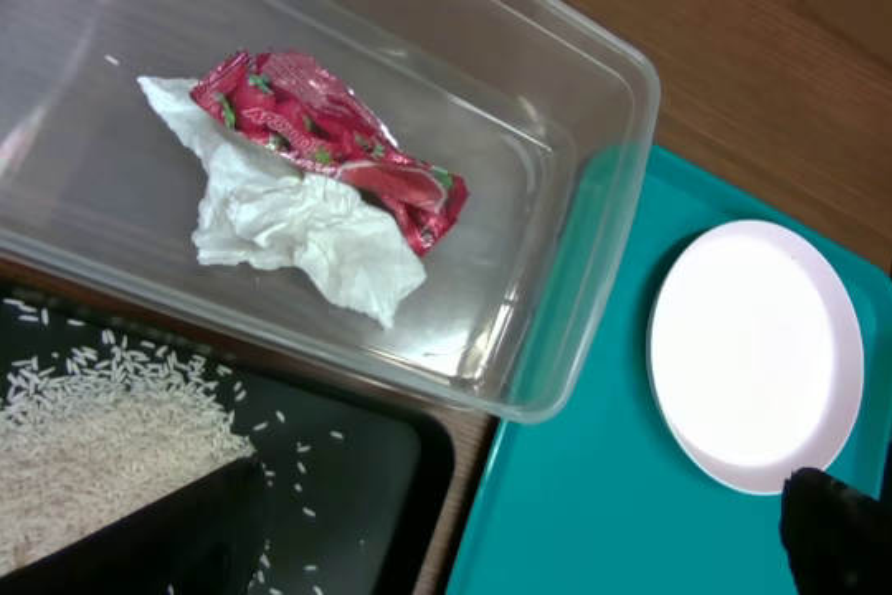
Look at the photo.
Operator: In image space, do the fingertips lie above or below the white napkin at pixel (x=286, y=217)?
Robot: below
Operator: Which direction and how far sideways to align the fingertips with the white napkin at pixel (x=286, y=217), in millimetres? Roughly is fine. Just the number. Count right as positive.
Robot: -116
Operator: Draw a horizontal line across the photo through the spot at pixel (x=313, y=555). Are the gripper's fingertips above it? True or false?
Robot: true
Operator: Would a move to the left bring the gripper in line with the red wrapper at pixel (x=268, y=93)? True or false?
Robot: true
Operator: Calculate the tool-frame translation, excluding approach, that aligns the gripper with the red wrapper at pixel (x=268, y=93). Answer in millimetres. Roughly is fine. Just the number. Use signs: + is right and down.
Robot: -122, -49
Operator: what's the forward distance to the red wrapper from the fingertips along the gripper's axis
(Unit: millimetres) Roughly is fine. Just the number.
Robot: 197
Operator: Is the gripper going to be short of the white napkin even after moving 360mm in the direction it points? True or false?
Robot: false
